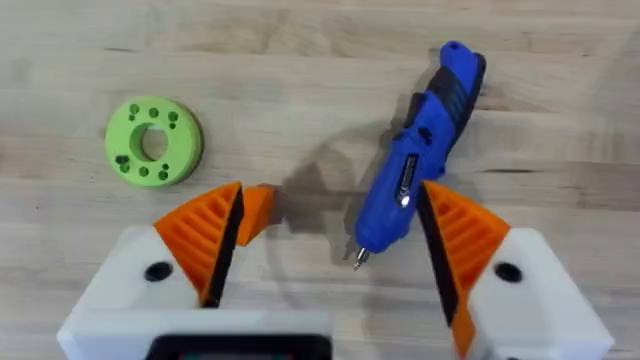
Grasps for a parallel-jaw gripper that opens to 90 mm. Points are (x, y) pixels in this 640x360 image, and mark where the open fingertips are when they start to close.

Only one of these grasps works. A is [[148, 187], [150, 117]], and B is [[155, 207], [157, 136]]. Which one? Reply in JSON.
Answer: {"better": "B", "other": "finger_hits_object"}

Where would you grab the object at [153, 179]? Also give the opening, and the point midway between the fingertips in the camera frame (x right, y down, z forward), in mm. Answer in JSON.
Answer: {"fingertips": [[158, 140], [163, 89]], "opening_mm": 51, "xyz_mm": [-162, -60, 363]}

